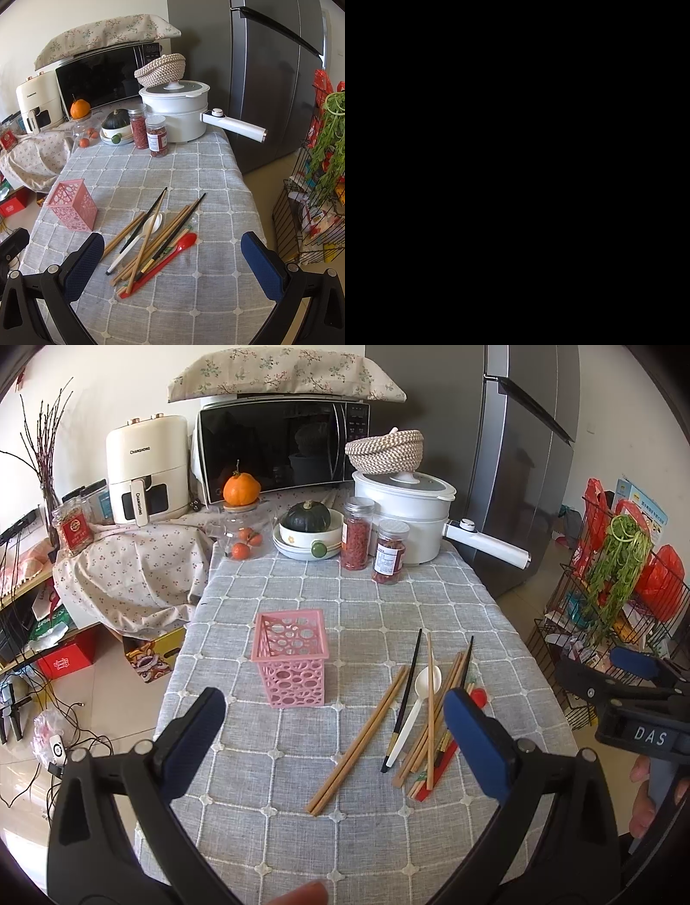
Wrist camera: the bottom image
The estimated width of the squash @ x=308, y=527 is 102 mm.
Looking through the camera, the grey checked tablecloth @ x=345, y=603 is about 468 mm away.
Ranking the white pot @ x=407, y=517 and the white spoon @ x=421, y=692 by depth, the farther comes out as the white pot.
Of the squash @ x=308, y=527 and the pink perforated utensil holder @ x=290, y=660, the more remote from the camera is the squash.
